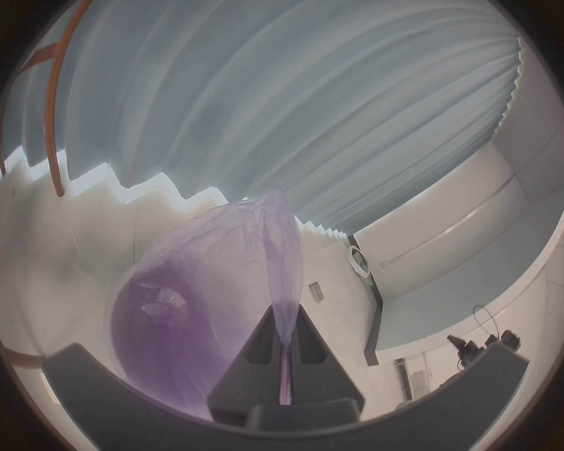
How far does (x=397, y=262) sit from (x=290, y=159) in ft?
6.313

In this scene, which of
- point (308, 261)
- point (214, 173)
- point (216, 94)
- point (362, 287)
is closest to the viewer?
point (216, 94)

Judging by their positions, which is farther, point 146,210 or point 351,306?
point 351,306

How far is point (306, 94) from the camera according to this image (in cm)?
35.3

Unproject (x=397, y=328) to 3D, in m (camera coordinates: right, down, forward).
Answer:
(0.974, 0.868, 0.925)

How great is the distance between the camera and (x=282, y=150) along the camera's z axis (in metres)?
0.471

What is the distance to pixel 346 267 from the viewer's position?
4.537ft

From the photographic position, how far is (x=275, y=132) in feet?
1.438

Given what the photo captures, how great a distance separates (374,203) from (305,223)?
0.668 m

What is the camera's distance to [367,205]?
3.798 feet

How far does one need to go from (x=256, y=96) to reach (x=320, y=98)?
208 mm

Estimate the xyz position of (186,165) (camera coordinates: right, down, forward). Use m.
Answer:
(-0.289, -0.184, 0.402)

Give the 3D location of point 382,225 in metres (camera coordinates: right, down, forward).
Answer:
(1.321, -0.001, 1.751)

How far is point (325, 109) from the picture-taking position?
0.380 m

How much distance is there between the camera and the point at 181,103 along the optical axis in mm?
253

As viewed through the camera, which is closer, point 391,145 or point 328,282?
point 391,145

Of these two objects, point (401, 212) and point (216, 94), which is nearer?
point (216, 94)

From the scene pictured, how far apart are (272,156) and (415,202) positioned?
6.593 ft

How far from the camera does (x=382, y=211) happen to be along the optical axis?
147.9 cm

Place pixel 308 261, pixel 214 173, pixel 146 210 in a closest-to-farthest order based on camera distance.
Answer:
pixel 146 210 → pixel 214 173 → pixel 308 261

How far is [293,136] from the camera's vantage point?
1.442 feet

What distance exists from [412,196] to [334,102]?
1802 mm

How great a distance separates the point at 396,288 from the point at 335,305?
1.313m
